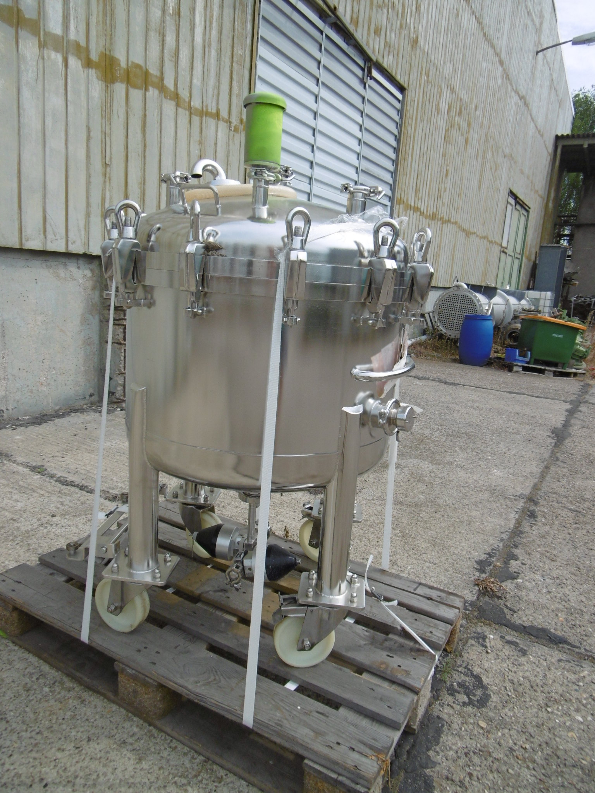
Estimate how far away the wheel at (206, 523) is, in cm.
184.1
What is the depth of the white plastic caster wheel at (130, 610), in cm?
142.6
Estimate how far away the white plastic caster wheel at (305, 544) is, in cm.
187.3
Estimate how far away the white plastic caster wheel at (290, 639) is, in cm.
134.1
